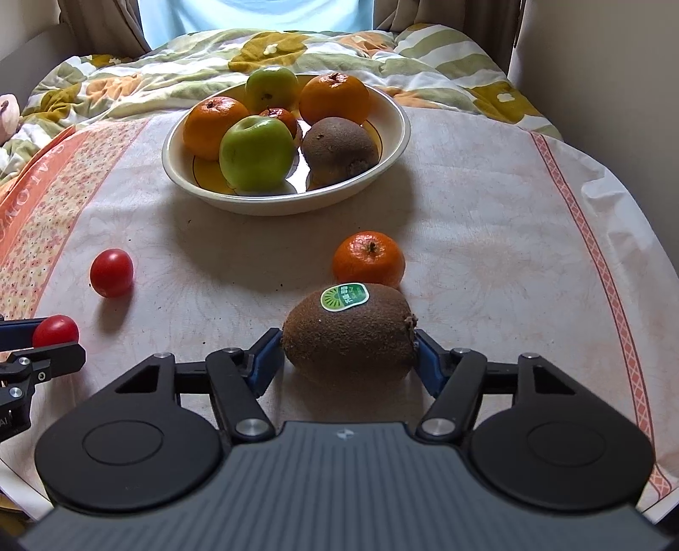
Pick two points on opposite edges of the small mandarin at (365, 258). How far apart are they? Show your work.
Physical size: about 3.8 cm
Endpoints: (334, 255), (405, 262)
Size in the image = sqrt((405 - 334)^2 + (262 - 255)^2) = 71 px
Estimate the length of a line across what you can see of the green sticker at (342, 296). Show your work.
Physical size: about 1.9 cm
Endpoints: (320, 303), (367, 289)
Size in the image = sqrt((367 - 320)^2 + (303 - 289)^2) = 49 px
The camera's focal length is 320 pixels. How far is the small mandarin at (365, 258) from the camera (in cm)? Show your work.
Distance from the camera = focal length * physical size / size in the image = 320 * 3.8 / 71 = 17.1 cm
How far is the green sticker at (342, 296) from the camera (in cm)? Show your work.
Distance from the camera = focal length * physical size / size in the image = 320 * 1.9 / 49 = 12.4 cm
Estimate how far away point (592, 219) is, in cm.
22.7
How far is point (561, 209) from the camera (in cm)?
23.1
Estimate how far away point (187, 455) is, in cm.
4.4
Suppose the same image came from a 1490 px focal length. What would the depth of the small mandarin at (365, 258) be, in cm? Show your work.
Distance from the camera = focal length * physical size / size in the image = 1490 * 3.8 / 71 = 79.7 cm
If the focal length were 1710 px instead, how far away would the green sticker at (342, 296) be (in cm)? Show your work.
Distance from the camera = focal length * physical size / size in the image = 1710 * 1.9 / 49 = 66.3 cm
